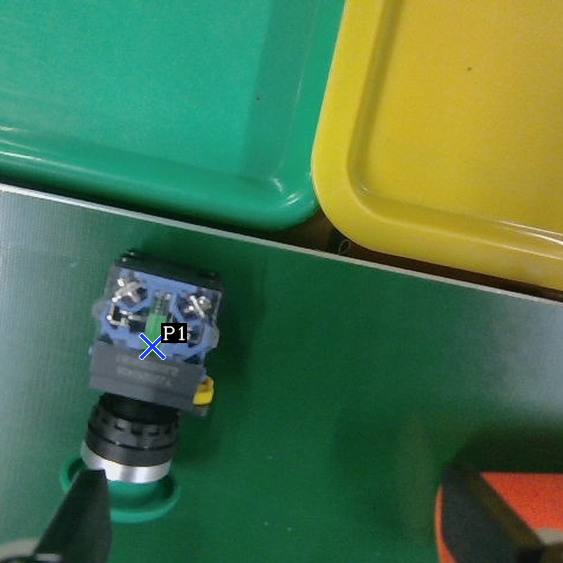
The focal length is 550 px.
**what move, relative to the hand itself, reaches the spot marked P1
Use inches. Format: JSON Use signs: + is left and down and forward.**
{"left_in": 1.4, "down_in": -1.5, "forward_in": 0.3}

